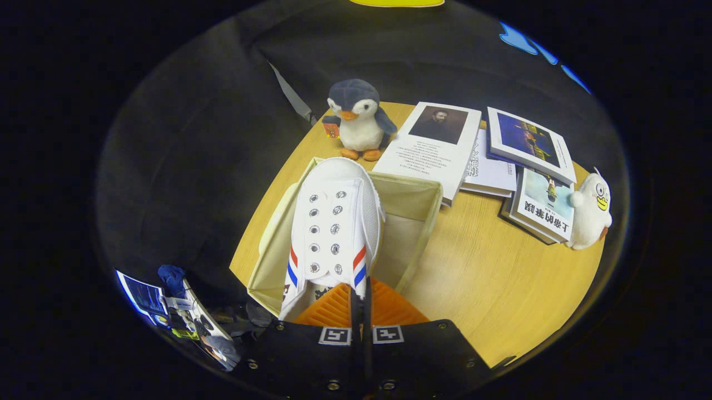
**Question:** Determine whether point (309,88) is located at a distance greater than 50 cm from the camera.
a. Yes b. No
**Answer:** a

